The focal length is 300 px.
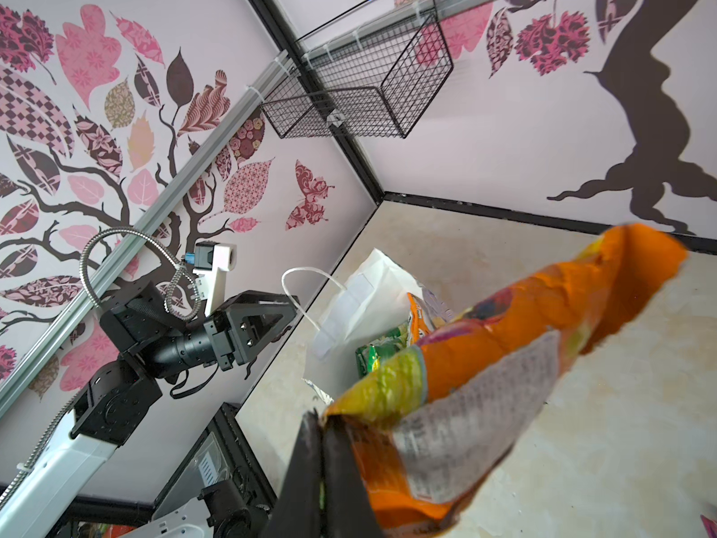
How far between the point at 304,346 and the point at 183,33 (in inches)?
26.99

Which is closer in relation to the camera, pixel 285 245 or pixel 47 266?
pixel 47 266

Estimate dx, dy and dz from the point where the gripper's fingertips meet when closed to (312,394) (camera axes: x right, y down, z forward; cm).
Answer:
(-9.6, 21.8, 58.9)

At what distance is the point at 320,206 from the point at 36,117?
60.2cm

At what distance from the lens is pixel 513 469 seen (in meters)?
0.465

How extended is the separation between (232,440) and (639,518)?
71.2cm

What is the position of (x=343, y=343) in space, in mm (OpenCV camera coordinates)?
(-27, 105, 463)

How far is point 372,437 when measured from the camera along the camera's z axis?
3.55 inches

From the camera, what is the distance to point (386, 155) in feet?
2.713

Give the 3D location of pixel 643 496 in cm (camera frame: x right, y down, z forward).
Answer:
(32.0, 24.2, 40.4)

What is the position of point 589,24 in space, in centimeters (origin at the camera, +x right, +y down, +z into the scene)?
(28.2, -28.5, 40.3)

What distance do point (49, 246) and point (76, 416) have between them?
1.101 feet

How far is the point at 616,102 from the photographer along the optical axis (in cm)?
45.8

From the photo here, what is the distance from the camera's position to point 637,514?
39.8 cm

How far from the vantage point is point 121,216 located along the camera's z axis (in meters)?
0.536

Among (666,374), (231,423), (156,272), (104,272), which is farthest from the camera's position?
(231,423)

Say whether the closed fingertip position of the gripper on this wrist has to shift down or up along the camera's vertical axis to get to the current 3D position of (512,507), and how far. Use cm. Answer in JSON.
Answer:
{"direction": "down", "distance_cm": 25.0}

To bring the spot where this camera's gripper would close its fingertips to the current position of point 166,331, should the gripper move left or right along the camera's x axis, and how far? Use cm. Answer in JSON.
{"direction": "left", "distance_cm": 22.7}

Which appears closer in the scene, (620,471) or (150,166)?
(620,471)

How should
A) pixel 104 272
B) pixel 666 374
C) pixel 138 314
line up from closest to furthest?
pixel 138 314 < pixel 666 374 < pixel 104 272

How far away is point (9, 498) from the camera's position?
28.3cm

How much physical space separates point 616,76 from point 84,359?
995 millimetres

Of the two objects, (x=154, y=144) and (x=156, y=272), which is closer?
(x=154, y=144)

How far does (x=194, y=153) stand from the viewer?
0.592 meters

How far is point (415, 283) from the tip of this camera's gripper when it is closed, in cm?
34.0

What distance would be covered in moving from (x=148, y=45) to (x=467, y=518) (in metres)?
0.889

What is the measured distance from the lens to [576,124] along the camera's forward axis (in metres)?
0.509
